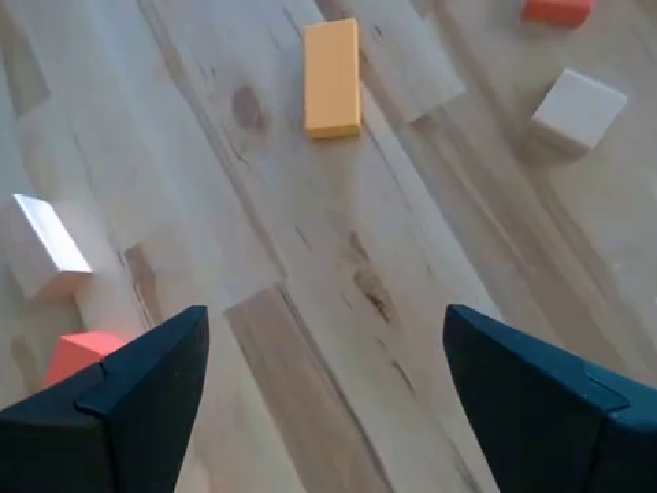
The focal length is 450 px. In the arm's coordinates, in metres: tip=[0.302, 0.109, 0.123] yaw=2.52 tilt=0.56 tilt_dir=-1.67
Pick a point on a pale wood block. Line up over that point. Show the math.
Pale wood block: at (579, 108)
Where the gripper would land: (383, 313)
Offset right in the picture ≈ 0.095 m
Offset up in the picture ≈ 0.096 m
Picture right, in the arm's axes = (cos(yaw), sin(yaw)) = (cos(2.52), sin(2.52)) = (-0.813, 0.582)
Picture up, in the arm's axes = (-sin(yaw), cos(yaw)) = (-0.582, -0.813)
Move = offset right * picture right + offset up * picture up = 0.095 * (-0.813, 0.582) + 0.096 * (-0.582, -0.813) = (-0.133, -0.023) m
Goal = tip + move = (0.302, 0.109) + (-0.133, -0.023) = (0.169, 0.086) m
Length of the move = sqrt((-0.133)^2 + (-0.023)^2) = 0.135 m
Lined up before the move (within 0.02 m)? 0.135 >= 0.02, so no
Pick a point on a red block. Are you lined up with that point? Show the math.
Red block: at (84, 348)
Where the gripper would land: (383, 313)
Offset right in the picture ≈ -0.160 m
Offset up in the picture ≈ -0.021 m
Picture right, in the arm's axes = (cos(yaw), sin(yaw)) = (cos(2.52), sin(2.52)) = (-0.813, 0.582)
Picture up, in the arm's axes = (-sin(yaw), cos(yaw)) = (-0.582, -0.813)
Move = offset right * picture right + offset up * picture up = -0.160 * (-0.813, 0.582) + (-0.021) * (-0.582, -0.813) = (0.142, -0.076) m
Goal = tip + move = (0.302, 0.109) + (0.142, -0.076) = (0.444, 0.033) m
Length of the move = sqrt(0.142^2 + (-0.076)^2) = 0.161 m
Lined up (within 0.02 m)? 0.161 >= 0.02, so no
